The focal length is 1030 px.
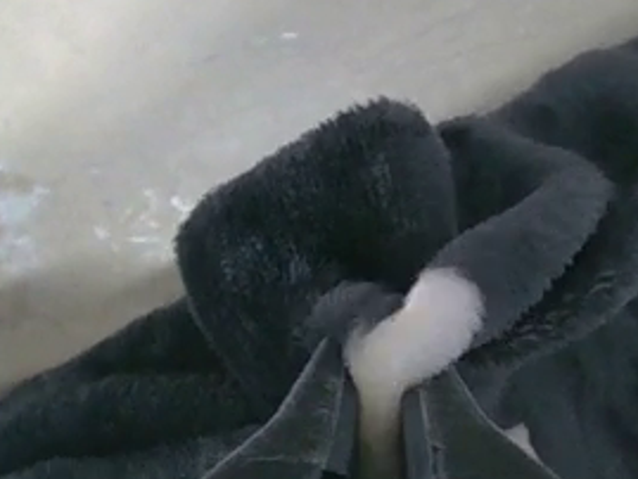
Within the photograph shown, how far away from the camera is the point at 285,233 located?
16.9 cm

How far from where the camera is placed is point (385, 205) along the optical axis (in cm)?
16.4

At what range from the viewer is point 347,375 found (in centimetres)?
12.5

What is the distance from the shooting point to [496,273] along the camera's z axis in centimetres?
14.2

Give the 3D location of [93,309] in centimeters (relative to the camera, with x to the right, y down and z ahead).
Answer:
(-9.4, 2.9, 43.9)

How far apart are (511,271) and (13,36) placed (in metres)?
0.32

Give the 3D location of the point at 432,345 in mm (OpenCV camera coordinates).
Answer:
(15, 13, 130)

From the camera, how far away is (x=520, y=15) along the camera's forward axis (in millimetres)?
334

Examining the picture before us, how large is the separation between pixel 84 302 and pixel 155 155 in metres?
0.08

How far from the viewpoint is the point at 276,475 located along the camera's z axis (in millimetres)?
92

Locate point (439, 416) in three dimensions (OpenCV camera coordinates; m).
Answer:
(0.013, 0.019, 0.107)

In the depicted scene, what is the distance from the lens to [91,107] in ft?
1.35

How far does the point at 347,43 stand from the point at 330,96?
2.0cm

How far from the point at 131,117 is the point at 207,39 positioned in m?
0.05

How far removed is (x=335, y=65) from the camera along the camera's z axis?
0.36 metres

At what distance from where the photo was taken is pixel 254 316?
0.560ft
